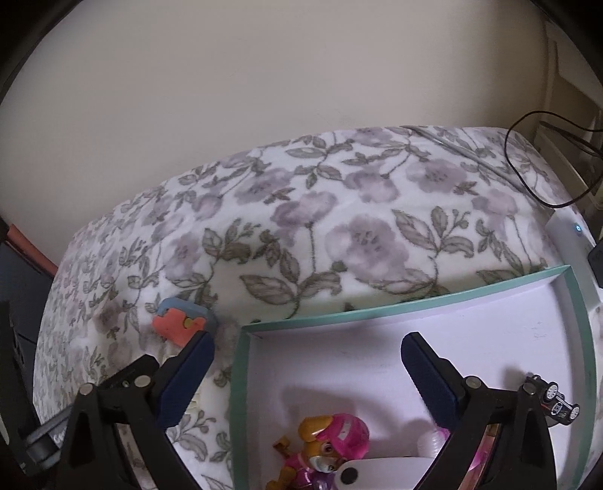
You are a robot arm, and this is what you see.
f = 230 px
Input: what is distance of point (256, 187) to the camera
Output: 27.9 cm
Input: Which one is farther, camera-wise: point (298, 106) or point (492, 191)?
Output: point (298, 106)
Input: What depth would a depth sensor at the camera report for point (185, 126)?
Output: 30.6 cm
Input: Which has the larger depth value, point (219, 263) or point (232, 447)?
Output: point (219, 263)
